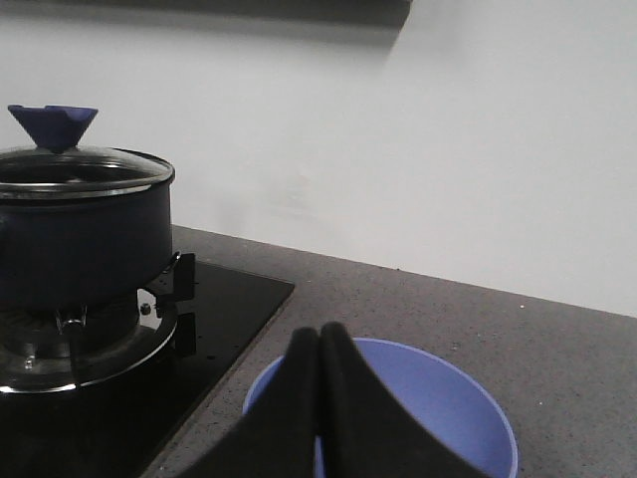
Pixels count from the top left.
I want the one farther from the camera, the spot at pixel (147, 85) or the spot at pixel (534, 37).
The spot at pixel (147, 85)
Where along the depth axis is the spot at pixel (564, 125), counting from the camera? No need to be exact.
51 centimeters
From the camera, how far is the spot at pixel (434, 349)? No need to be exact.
47 centimeters
